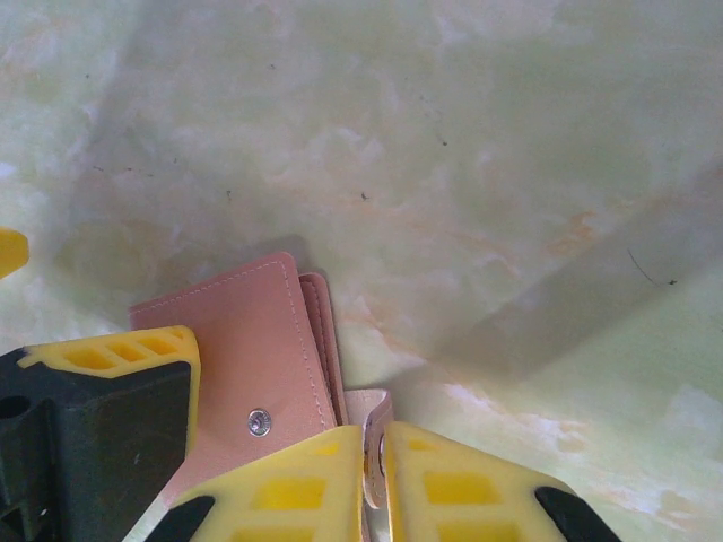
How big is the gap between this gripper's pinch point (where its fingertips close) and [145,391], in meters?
0.056

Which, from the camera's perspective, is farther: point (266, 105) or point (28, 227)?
point (28, 227)

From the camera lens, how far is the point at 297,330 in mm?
144

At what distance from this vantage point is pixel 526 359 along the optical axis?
0.129 meters

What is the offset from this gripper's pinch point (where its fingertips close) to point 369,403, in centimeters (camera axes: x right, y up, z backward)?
(0.0, -0.7, -5.2)

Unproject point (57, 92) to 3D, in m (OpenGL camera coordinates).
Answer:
(-0.136, 0.079, -0.192)

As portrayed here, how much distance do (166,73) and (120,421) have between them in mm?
135

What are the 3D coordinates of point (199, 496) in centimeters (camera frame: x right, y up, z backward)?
(-2.4, -3.3, -6.4)

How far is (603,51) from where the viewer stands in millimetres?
121

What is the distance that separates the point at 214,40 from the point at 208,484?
0.158 meters

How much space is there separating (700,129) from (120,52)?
0.207 metres

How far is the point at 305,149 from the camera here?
0.152 meters

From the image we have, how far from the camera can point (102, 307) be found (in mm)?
185

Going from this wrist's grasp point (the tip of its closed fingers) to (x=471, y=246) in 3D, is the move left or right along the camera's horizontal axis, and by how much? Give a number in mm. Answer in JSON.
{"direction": "right", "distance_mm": 31}

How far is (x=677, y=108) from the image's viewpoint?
0.380 ft

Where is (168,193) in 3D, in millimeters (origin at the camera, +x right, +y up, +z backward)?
(-77, 31, -172)

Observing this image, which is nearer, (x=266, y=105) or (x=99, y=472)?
(x=99, y=472)

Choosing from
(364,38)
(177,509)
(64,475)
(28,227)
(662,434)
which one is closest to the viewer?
(177,509)

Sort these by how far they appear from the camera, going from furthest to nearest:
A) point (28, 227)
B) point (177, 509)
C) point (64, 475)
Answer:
point (28, 227) > point (64, 475) > point (177, 509)

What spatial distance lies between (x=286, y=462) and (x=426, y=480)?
23 millimetres

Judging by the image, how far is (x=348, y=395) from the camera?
14.7 cm

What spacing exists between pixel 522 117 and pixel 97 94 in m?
0.171

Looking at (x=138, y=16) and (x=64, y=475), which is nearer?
(x=64, y=475)

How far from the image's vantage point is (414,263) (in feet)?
0.460

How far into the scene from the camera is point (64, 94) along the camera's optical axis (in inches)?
7.50

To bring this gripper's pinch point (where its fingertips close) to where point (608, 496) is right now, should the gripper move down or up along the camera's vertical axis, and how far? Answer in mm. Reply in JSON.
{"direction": "down", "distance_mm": 27}

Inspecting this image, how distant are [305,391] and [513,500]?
0.302ft
